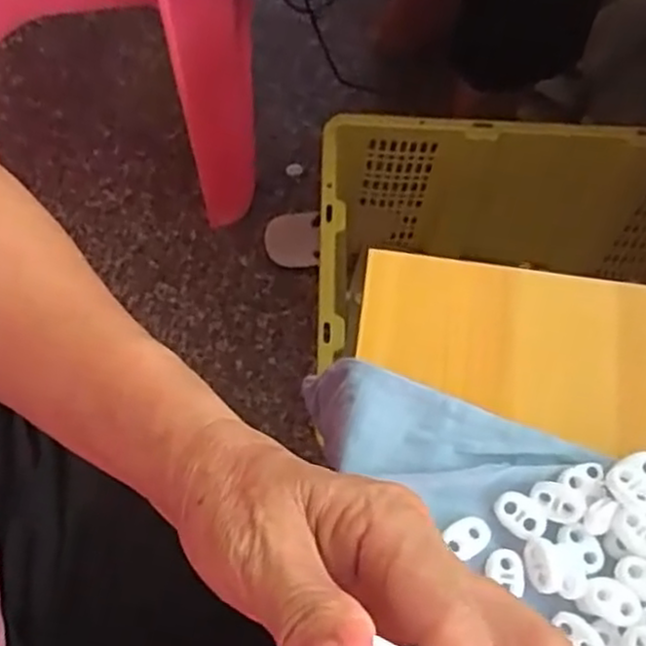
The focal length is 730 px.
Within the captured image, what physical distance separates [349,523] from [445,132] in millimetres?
636

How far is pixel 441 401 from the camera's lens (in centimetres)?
32.4

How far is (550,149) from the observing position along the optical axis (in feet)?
2.570

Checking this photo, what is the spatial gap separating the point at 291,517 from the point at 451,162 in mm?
660

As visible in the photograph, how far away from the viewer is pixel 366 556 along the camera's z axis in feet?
0.623

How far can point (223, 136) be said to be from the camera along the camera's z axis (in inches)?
37.21

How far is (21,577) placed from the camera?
1.302 feet

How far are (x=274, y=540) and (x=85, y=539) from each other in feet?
0.804

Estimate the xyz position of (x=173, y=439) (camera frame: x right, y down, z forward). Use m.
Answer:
(-0.051, 0.041, 0.248)

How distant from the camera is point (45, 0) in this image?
0.745 meters

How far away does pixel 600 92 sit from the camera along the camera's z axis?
3.614 feet

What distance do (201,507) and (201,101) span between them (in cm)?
72.9

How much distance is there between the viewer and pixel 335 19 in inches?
45.14

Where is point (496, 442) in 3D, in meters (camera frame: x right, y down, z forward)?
(0.075, 0.054, 0.316)

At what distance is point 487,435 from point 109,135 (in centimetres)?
87.4

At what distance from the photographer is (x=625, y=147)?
783 millimetres

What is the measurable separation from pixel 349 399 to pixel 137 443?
0.340 feet

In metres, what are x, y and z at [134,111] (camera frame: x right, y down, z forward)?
(-0.258, -0.279, 1.063)
